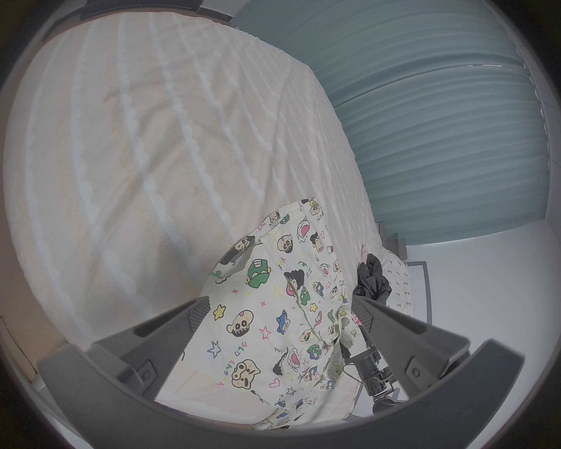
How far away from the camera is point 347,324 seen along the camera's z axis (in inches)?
16.76

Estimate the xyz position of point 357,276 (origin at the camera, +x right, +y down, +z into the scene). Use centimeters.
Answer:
(35.8, 23.8, 63.2)

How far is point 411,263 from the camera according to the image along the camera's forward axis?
4.067 ft

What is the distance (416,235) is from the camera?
4.606 feet

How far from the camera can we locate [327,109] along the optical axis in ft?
2.541

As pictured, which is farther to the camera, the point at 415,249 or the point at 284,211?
the point at 415,249

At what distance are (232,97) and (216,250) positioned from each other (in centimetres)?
30.4

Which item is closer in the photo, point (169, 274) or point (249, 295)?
point (169, 274)

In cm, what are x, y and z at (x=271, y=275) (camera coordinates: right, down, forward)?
(-1.4, 8.3, 23.9)

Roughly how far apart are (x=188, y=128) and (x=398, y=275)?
5.205 ft

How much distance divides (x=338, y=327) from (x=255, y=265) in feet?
1.276

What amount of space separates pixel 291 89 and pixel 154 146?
558mm

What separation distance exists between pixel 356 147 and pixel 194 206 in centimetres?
149.3

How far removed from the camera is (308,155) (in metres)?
0.442

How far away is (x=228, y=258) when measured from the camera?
0.204 m

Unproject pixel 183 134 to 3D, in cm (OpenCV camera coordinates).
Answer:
(-13.9, -13.1, 17.5)

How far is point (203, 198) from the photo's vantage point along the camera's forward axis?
0.193 m

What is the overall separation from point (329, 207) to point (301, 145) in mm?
219

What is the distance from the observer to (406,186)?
1159mm

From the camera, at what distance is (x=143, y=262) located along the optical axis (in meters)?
0.127

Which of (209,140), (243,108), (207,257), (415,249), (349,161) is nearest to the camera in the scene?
(207,257)

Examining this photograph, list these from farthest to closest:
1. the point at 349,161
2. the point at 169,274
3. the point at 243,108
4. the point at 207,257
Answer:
the point at 349,161 > the point at 243,108 > the point at 207,257 > the point at 169,274

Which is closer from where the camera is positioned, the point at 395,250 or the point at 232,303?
the point at 232,303
